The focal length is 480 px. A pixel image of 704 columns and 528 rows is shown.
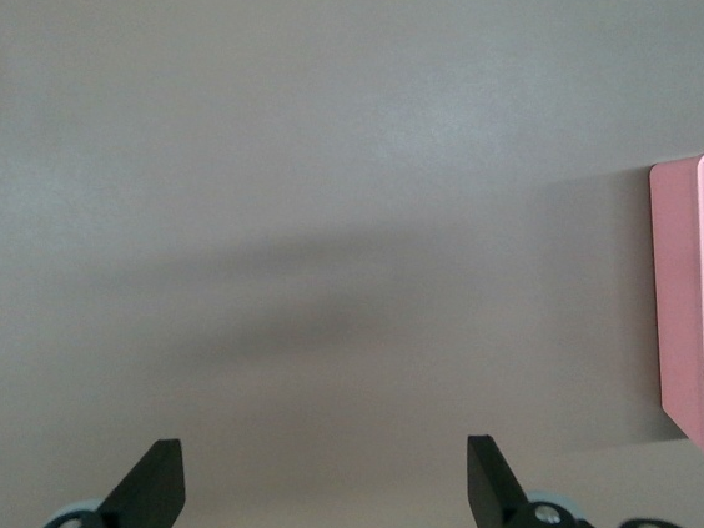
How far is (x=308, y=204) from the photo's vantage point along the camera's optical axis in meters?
0.57

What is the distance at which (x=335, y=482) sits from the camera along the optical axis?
628mm

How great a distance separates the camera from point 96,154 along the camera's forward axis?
1.881 feet

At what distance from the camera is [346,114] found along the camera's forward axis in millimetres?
545

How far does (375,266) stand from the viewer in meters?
0.57

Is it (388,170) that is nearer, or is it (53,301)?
(388,170)

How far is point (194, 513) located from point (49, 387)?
25.5 centimetres

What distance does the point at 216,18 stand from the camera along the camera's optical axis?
53.6cm

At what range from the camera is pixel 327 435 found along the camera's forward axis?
24.28 inches

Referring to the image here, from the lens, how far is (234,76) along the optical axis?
546 mm

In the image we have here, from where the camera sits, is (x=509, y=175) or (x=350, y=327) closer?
(x=509, y=175)

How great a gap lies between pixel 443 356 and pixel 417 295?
8.3cm

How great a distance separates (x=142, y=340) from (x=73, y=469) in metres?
0.22

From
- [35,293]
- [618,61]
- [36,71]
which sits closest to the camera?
[618,61]

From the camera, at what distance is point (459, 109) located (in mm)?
535

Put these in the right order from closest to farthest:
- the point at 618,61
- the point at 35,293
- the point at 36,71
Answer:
the point at 618,61 < the point at 36,71 < the point at 35,293

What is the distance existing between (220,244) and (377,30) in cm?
30.2

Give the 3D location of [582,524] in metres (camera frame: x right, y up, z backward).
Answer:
(0.050, -0.057, -0.103)

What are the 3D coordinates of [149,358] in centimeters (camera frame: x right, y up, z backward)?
(-25.8, -12.1, -61.6)

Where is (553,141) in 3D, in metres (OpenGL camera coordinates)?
(0.225, 0.137, -0.534)

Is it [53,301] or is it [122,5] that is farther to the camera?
[53,301]

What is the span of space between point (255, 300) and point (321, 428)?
18.6cm

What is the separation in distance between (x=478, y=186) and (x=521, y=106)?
98 mm
